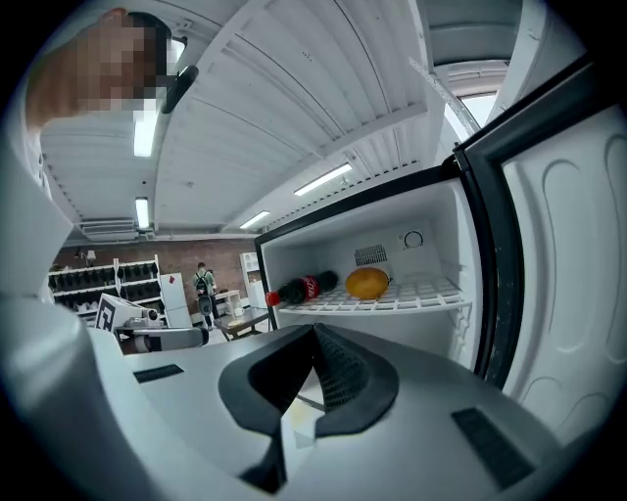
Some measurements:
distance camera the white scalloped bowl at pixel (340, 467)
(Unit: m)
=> not in frame
